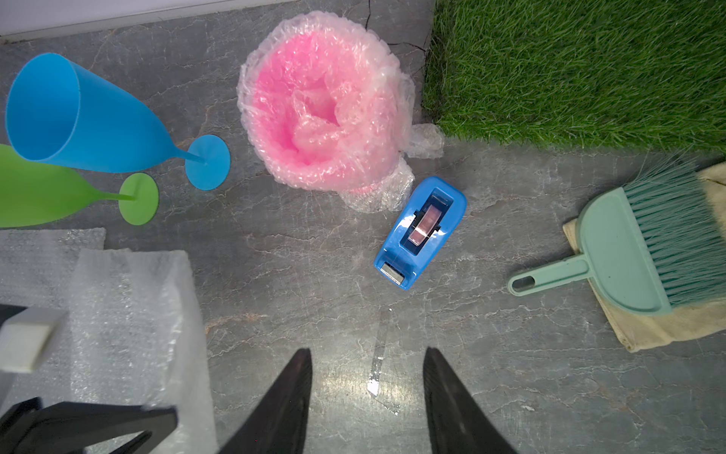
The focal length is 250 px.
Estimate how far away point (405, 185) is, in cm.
28.1
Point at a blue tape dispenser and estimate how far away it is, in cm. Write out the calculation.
Location: (432, 215)
Edges: (388, 278), (450, 185)
Apparent size = √((450 − 388)² + (278 − 185)²) = 112 px
True size ≈ 10.9 cm
Distance from the camera = focal length × true size ÷ apparent size = 250 × 10.9 ÷ 112 = 24.3 cm
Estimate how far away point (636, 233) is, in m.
0.25
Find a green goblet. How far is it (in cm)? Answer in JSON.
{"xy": [66, 191], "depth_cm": 28.8}
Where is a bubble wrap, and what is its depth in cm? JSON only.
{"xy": [326, 95], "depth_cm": 18.0}
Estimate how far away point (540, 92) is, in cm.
24.5
